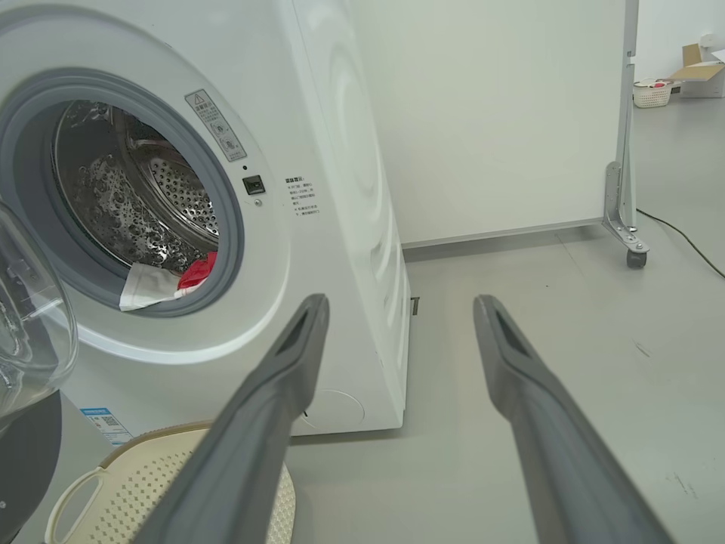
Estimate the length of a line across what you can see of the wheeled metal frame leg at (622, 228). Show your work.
True size: about 25.3 cm
Endpoints: (605, 176), (636, 268)
Size in pixels = sqrt((636 - 605)^2 + (268 - 176)^2) = 97 px
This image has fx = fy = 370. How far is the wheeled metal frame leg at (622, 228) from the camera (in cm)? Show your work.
Distance = focal length * true size / size in pixels = 370 * 25.3 / 97 = 96.5 cm
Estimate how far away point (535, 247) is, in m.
1.12
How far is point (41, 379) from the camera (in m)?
0.36
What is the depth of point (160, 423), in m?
0.67
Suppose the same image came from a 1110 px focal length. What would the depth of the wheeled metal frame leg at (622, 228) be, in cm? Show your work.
Distance = focal length * true size / size in pixels = 1110 * 25.3 / 97 = 289.5 cm
